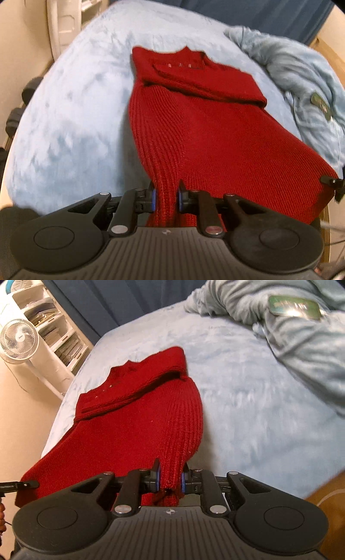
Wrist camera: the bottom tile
| est. distance the cover located at x=248, y=400 to the dark blue curtain located at x=121, y=299 (millimetres) | 1359 |
| farther item, the surface at x=138, y=515 vs the dark blue curtain located at x=121, y=299 | dark blue curtain located at x=121, y=299 |
| the surface at x=259, y=373 to the surface at x=137, y=477 dist (millimetres) | 415 |
| the cover located at x=248, y=400 distance from viewpoint (millimetres) | 340 |
| sensor-to-surface at x=154, y=545 distance (millimetres) | 39 |
